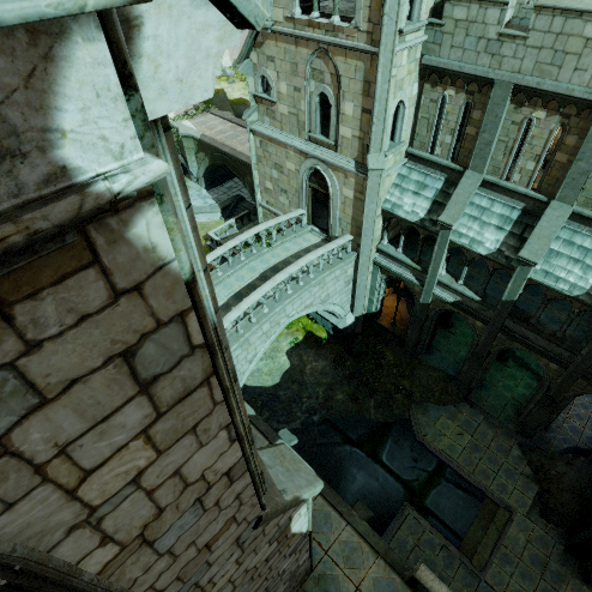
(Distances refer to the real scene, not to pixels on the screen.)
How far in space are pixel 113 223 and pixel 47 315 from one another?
1.37ft

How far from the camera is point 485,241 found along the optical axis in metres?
14.9

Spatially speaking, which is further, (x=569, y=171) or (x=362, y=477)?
(x=362, y=477)

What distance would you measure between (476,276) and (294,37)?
44.2 feet

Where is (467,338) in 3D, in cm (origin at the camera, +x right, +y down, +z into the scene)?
(1008, 242, 2255)

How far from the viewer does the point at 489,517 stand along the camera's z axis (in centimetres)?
1694

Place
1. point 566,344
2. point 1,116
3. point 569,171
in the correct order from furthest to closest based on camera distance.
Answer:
point 566,344, point 569,171, point 1,116

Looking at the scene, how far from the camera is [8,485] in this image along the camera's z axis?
5.75ft

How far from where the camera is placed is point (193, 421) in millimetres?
2567

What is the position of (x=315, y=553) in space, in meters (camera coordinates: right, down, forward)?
(0.54, 6.88, 10.90)

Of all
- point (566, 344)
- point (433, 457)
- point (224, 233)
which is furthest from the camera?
point (224, 233)

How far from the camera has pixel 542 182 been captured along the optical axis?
13250 mm

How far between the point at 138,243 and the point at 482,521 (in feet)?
65.6

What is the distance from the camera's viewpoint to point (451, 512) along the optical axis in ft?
56.5

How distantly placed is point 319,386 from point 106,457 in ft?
64.3

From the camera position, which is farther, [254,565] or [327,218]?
[327,218]

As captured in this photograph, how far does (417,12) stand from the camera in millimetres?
12166

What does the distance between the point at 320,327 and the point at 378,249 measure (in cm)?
606

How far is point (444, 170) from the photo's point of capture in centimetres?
1566

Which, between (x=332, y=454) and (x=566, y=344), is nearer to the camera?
(x=566, y=344)

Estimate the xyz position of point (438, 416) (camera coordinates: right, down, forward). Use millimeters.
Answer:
(7158, 5989, 19710)

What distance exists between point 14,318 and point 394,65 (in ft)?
47.9

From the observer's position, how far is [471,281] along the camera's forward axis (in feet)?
60.6
